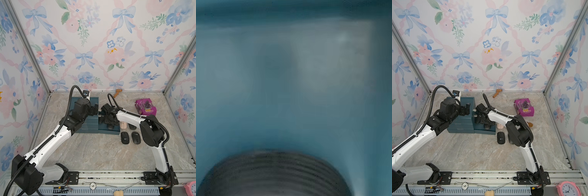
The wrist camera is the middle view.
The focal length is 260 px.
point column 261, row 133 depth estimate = 10.3cm
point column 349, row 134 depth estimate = 10.4cm
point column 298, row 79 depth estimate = 10.1cm
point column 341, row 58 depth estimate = 10.0cm
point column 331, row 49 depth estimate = 10.0cm
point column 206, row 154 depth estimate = 10.3cm
